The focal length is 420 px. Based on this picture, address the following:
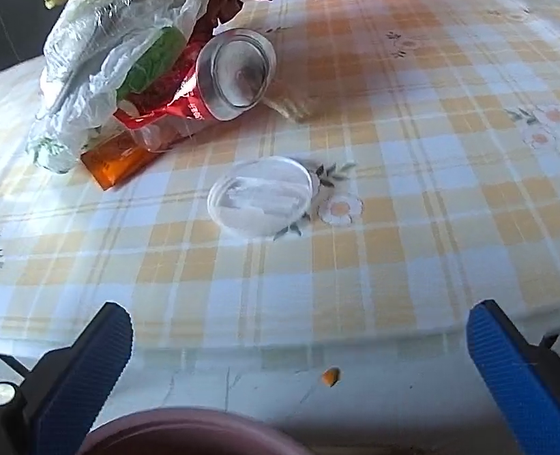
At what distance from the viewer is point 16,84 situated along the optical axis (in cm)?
59.3

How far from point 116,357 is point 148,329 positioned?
123mm

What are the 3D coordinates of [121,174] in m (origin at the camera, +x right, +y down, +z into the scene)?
(-0.124, -0.039, 0.310)

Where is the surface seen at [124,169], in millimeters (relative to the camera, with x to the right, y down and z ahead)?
(-122, -43, 311)

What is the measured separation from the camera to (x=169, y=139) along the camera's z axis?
12.42 inches

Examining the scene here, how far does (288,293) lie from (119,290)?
10.4 centimetres

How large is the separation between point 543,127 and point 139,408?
0.75 meters

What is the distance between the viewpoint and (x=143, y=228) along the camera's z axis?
274 millimetres

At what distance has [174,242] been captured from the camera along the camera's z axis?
25.8cm

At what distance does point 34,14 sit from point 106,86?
2.18m

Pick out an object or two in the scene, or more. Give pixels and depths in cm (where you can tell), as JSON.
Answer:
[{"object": "clear round lid", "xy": [263, 194]}, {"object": "red can", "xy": [232, 74], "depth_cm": 25.8}]

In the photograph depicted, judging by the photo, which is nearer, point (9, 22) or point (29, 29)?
point (9, 22)

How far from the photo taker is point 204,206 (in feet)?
0.90

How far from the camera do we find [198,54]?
27.0 centimetres

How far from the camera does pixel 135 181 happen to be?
313mm

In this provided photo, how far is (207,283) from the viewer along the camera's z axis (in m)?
0.23

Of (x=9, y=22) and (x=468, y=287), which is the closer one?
(x=468, y=287)

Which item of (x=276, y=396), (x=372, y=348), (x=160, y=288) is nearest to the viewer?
(x=372, y=348)
